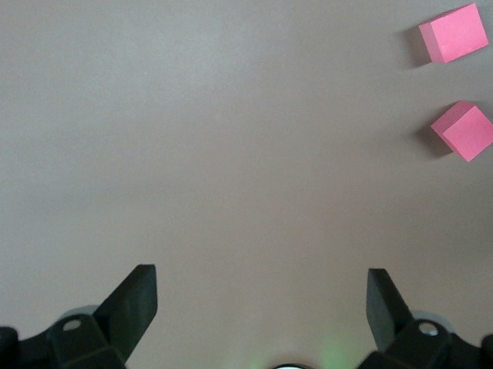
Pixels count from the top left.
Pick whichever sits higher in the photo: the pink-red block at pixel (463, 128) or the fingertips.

the pink-red block at pixel (463, 128)

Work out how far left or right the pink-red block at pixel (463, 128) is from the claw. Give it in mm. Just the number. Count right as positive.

265

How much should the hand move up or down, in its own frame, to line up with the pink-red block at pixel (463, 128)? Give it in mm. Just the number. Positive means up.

64

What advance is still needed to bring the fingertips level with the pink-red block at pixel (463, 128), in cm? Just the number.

35.2

